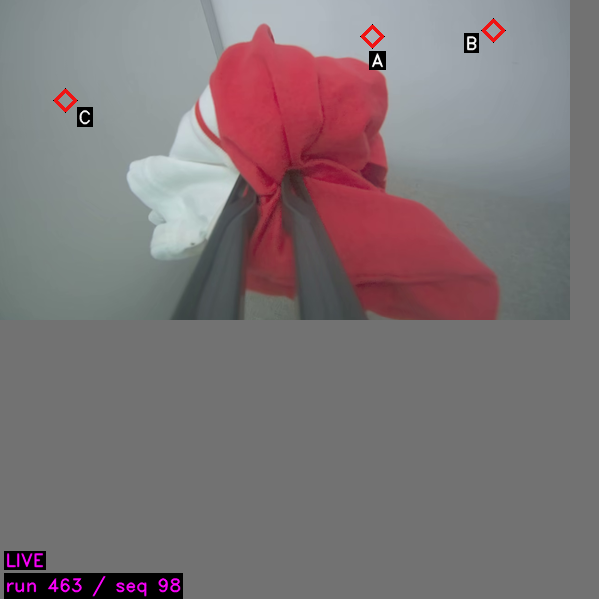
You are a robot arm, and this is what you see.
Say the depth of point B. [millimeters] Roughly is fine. 334
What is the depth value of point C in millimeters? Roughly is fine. 278
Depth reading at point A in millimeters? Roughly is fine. 410
